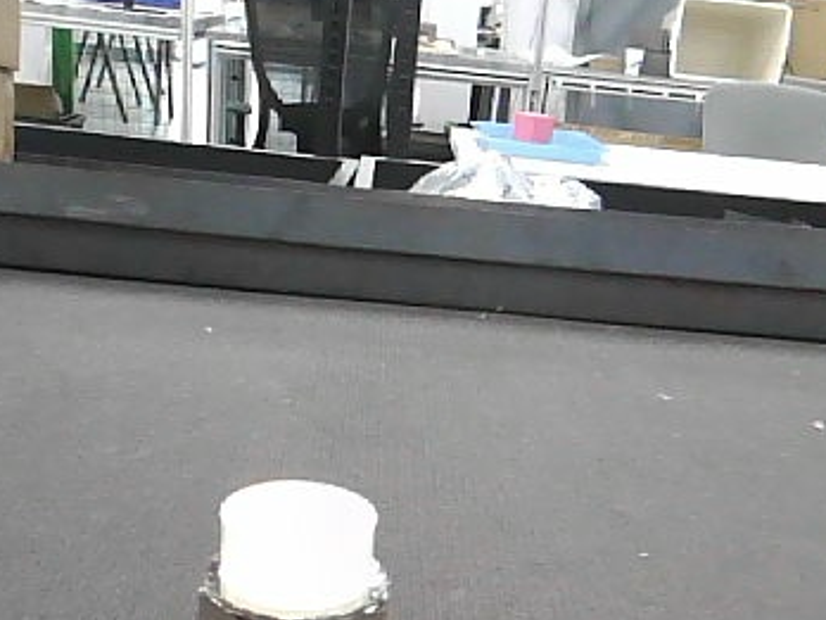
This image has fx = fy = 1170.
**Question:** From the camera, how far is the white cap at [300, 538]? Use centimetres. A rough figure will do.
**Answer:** 31 centimetres

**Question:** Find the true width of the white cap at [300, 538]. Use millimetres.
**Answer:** 40 millimetres

